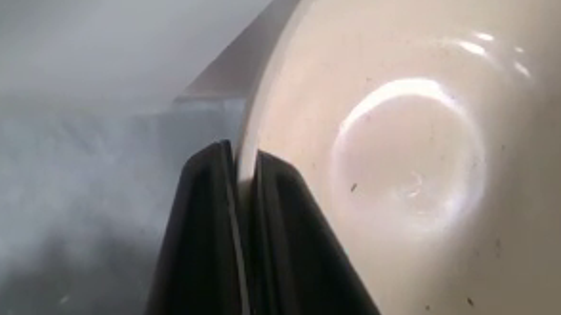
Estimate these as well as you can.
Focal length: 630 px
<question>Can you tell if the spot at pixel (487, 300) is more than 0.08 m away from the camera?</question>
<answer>Yes.</answer>
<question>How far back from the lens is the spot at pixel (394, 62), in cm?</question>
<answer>17.1 cm.</answer>
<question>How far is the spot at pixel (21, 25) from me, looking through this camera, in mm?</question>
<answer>402 mm.</answer>
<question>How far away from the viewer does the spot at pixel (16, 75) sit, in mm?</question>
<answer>499 mm.</answer>
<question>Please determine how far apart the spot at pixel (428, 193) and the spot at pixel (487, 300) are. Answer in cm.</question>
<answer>3.5 cm.</answer>
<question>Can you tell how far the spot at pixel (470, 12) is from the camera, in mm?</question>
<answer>168 mm.</answer>
